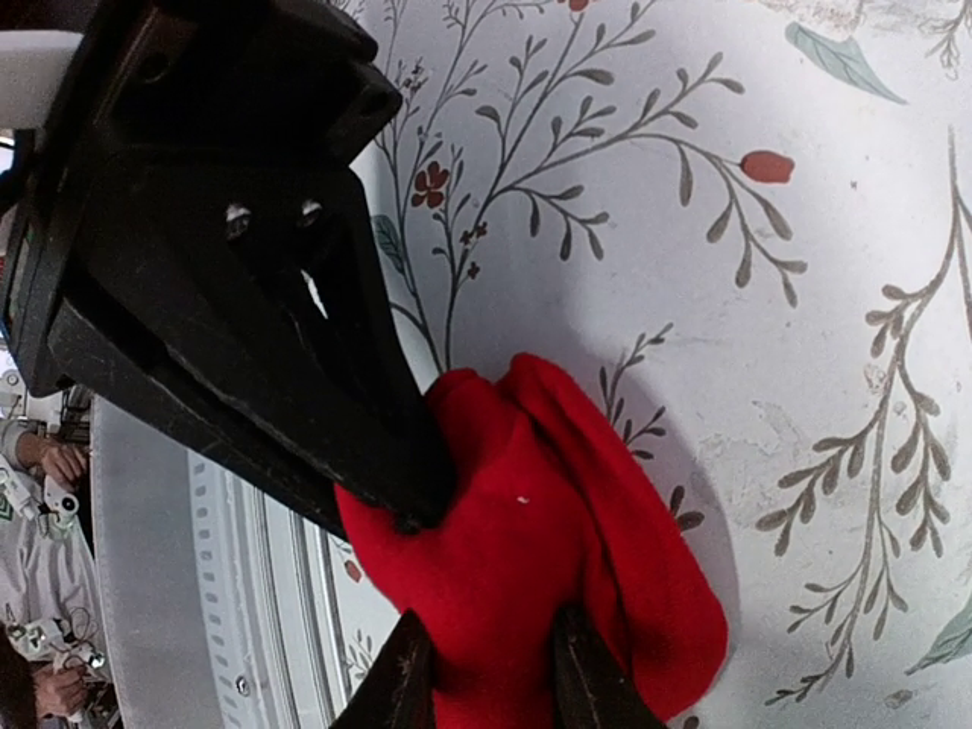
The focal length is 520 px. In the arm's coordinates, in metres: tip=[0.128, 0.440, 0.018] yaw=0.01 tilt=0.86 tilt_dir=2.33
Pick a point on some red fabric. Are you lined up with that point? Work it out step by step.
Red fabric: at (558, 520)
Where the gripper would land if lowered vertically: (495, 626)
Gap right in the picture ≈ 0.016 m
Gap up in the picture ≈ 0.024 m
Picture right, in the arm's axes = (cos(yaw), sin(yaw)) = (cos(0.01), sin(0.01)) = (1.000, 0.010)
Picture up, in the arm's axes = (-sin(yaw), cos(yaw)) = (-0.010, 1.000)
Move = gap right * picture right + gap up * picture up = 0.016 * (1.000, 0.010) + 0.024 * (-0.010, 1.000) = (0.016, 0.024) m
Goal = tip + move = (0.128, 0.440) + (0.016, 0.024) = (0.144, 0.464) m
Distance to move = sqrt(0.016^2 + 0.024^2) = 0.029 m
Lined up (within 0.02 m)? 0.029 >= 0.02, so no
